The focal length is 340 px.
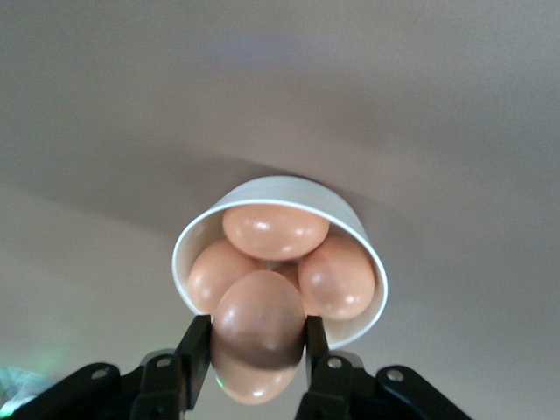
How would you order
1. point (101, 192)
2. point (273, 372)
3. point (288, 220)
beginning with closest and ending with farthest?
point (273, 372) → point (288, 220) → point (101, 192)

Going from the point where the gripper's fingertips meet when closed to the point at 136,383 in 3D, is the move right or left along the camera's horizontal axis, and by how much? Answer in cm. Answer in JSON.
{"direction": "left", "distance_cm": 3.7}

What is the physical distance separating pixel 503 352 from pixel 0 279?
436mm

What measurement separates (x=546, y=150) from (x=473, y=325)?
139 millimetres

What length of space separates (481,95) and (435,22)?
0.042 metres

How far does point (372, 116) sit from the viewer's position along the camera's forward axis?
17.4cm

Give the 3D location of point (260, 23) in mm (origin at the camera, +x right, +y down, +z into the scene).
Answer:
(-10, -88, 158)

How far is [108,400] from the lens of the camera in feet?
0.337

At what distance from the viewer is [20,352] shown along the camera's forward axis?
1.265 feet

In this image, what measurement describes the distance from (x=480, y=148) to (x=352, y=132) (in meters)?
0.067

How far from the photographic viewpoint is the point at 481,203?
191 mm

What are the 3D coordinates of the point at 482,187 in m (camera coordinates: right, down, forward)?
(0.111, -0.013, 0.186)

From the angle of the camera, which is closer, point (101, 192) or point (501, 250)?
point (501, 250)

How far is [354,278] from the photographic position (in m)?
0.180

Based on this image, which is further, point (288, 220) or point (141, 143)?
point (141, 143)

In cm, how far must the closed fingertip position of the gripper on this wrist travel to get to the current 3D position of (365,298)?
5.9

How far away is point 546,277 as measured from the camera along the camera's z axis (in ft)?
0.700

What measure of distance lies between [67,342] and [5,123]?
248 millimetres

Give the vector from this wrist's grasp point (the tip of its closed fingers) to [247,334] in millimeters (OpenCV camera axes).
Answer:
(-4, -9, -25)

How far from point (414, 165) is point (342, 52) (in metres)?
0.071

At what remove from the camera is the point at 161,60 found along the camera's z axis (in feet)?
0.573

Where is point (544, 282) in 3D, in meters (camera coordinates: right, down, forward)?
(0.169, 0.045, 0.215)

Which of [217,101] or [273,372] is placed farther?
[217,101]

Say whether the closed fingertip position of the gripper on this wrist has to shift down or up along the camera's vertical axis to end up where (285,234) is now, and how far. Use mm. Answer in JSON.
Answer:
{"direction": "up", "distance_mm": 47}

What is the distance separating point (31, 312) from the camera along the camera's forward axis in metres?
0.334

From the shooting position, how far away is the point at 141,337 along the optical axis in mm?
327

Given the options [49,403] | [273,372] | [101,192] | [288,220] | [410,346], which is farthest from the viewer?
[410,346]
